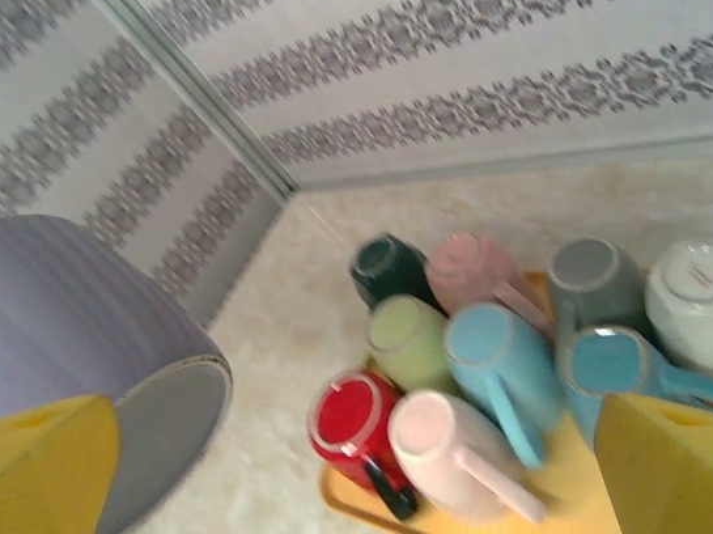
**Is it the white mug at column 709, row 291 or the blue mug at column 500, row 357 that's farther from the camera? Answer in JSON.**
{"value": "blue mug"}

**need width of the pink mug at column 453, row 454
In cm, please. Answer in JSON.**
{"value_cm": 7.1}

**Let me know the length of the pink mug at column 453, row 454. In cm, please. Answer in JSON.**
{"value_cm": 11.8}

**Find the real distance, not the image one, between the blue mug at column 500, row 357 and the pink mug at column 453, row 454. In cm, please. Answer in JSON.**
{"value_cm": 7.6}

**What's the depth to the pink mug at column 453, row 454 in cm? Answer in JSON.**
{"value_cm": 35.4}

